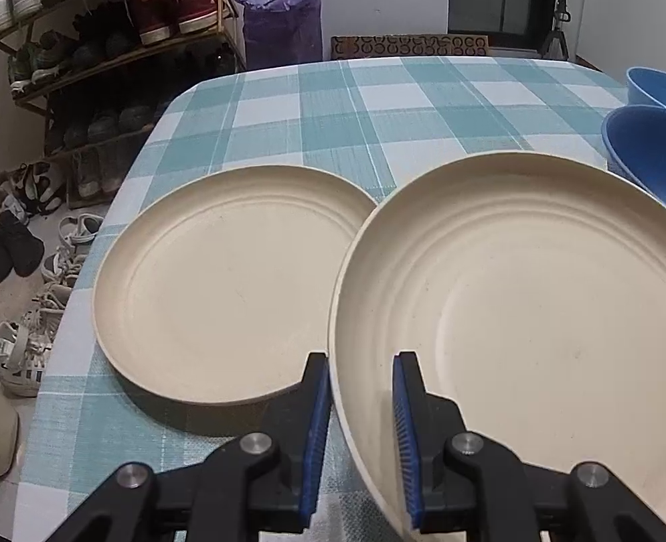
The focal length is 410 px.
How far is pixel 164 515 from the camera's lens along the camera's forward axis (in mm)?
65

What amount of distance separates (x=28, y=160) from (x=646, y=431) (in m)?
1.850

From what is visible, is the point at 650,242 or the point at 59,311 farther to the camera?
the point at 59,311

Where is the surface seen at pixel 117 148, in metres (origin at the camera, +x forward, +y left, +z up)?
(1.101, 0.670, 0.367)

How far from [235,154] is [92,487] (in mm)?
315

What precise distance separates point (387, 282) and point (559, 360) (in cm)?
7.6

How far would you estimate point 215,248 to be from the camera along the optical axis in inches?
11.12

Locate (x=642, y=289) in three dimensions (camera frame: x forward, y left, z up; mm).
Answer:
(155, -147, -10)

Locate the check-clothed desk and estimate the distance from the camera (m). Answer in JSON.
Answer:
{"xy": [368, 114], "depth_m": 0.419}

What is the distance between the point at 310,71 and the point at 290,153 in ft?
0.758

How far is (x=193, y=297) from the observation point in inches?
10.08

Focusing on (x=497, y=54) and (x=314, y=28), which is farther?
(x=497, y=54)

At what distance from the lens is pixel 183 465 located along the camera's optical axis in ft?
0.602

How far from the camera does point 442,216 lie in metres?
0.175

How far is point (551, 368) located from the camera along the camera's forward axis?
0.459ft

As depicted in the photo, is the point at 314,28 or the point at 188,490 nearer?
the point at 188,490

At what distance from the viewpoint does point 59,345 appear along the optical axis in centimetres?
23.8

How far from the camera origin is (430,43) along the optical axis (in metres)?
1.070
